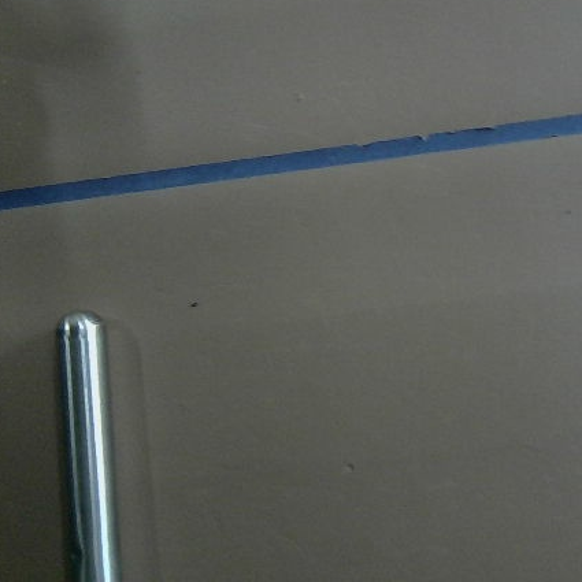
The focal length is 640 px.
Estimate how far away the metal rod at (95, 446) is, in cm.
29.8
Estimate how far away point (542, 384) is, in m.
0.320
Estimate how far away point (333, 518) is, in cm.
32.6
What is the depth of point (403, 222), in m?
0.325
